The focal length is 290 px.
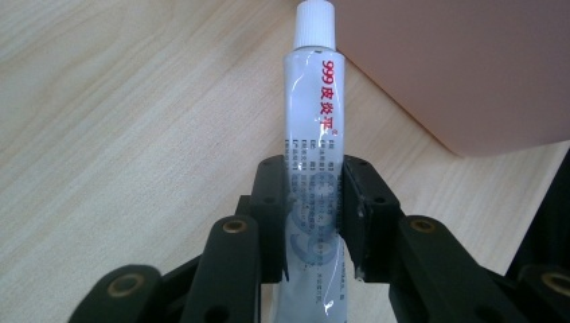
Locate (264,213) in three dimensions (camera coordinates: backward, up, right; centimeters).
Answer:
(-7.6, -1.3, -0.5)

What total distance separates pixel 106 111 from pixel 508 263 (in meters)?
0.231

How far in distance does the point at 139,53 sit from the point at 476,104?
0.542ft

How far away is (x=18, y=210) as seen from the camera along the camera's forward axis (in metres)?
0.124

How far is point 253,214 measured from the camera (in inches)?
3.01

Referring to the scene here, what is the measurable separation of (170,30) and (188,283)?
13.3 cm

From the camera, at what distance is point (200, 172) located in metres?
0.142

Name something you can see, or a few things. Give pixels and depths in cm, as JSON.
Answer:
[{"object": "white tube", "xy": [315, 135], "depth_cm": 9.6}]

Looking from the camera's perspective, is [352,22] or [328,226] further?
[352,22]

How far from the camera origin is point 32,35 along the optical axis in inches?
5.41

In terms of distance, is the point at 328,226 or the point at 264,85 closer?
the point at 328,226

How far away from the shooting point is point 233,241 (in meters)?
0.066

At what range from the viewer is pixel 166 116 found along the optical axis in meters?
0.143

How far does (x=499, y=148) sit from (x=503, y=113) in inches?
0.98

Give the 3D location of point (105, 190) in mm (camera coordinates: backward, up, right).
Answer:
(-132, -13, -82)

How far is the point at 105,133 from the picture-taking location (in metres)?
0.136

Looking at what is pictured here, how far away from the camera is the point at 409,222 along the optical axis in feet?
0.243

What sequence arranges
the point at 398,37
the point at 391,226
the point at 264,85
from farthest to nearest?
the point at 264,85, the point at 398,37, the point at 391,226
